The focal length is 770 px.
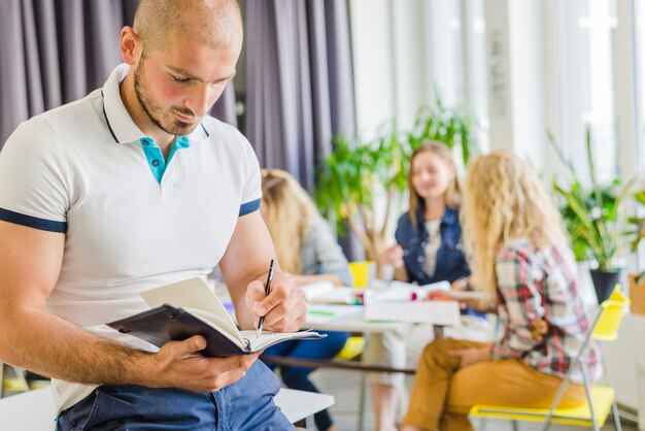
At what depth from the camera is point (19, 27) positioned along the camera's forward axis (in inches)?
161

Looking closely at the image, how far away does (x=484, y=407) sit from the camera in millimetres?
2652

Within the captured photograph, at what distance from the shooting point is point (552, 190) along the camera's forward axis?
168 inches

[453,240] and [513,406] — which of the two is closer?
[513,406]

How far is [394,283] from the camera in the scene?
3.59 metres

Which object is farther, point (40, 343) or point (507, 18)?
point (507, 18)

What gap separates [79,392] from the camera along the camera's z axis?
152 centimetres

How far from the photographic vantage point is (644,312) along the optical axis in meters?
3.09

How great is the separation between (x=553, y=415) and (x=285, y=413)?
3.88 ft

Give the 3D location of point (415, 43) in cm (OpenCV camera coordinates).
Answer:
(75, -138, 622)

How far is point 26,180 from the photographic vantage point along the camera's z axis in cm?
142

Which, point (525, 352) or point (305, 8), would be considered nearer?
point (525, 352)

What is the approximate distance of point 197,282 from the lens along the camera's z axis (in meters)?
1.29

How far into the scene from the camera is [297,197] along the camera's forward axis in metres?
3.87

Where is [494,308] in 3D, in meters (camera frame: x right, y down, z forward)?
(0.66, 0.36, 2.96)

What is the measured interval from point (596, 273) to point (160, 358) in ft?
8.91

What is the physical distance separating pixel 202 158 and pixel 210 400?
20.4 inches

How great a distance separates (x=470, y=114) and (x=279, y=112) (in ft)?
4.49

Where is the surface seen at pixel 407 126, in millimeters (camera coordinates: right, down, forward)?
(683, -716, 6207)

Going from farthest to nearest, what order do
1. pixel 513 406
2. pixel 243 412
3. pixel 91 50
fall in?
pixel 91 50 → pixel 513 406 → pixel 243 412

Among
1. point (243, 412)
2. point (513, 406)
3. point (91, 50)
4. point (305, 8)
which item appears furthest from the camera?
point (305, 8)

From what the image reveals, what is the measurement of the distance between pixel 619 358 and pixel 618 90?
4.55 ft

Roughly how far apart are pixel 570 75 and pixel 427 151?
1.24 meters
